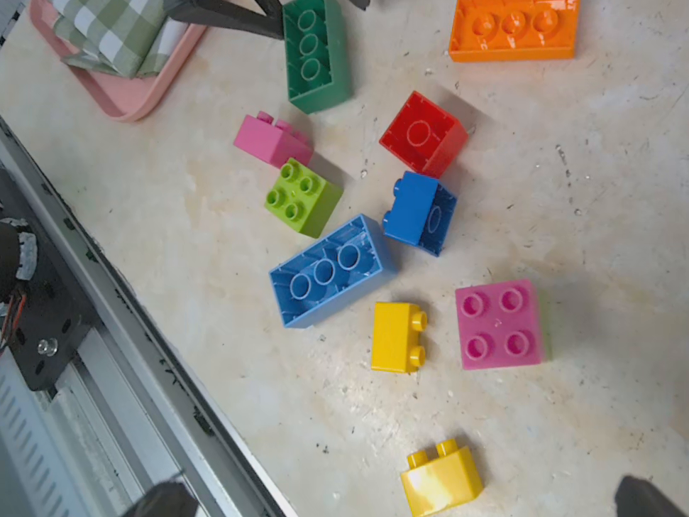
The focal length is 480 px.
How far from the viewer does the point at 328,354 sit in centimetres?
27.1

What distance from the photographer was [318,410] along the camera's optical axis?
0.885ft

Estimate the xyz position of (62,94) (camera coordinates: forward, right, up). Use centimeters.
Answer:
(44.1, -24.2, 13.5)

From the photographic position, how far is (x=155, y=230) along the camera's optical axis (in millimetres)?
357

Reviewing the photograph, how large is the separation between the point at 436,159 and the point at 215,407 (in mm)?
202

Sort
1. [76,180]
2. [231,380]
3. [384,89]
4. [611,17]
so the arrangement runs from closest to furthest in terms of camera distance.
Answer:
[611,17] → [384,89] → [231,380] → [76,180]

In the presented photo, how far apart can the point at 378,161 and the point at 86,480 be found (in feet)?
0.886

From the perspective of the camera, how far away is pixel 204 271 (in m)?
0.328

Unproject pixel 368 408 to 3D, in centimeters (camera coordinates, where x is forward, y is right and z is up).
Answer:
(25.4, 1.4, -7.2)

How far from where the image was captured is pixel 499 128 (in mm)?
235

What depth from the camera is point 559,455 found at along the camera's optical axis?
204 millimetres

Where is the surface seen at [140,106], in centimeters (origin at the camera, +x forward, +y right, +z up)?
(36.9, -14.8, 10.6)

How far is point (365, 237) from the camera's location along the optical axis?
256mm

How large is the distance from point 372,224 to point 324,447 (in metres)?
0.113

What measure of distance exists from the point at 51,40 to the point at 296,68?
0.952 ft

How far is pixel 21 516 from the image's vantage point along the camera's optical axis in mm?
369

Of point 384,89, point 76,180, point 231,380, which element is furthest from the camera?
point 76,180

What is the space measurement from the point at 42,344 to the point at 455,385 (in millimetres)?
295

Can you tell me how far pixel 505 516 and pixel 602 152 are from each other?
0.524ft

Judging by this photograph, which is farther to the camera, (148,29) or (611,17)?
(148,29)

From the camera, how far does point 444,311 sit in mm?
239

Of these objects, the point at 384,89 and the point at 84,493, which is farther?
the point at 84,493

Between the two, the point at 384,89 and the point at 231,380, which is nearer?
the point at 384,89
